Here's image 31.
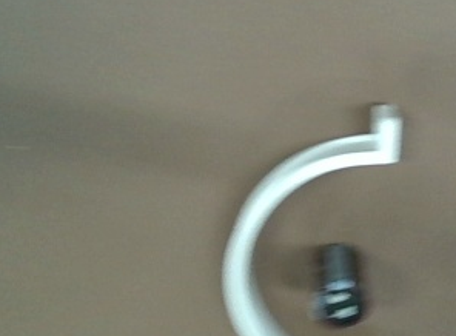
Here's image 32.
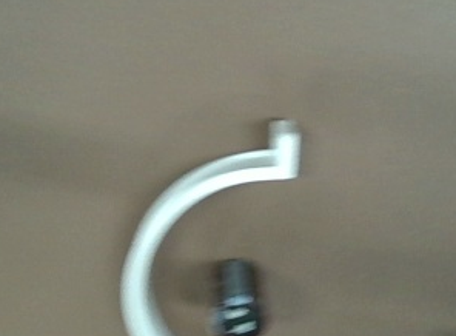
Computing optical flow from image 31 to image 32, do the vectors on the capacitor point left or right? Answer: left
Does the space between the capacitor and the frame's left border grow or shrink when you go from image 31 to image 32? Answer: shrink
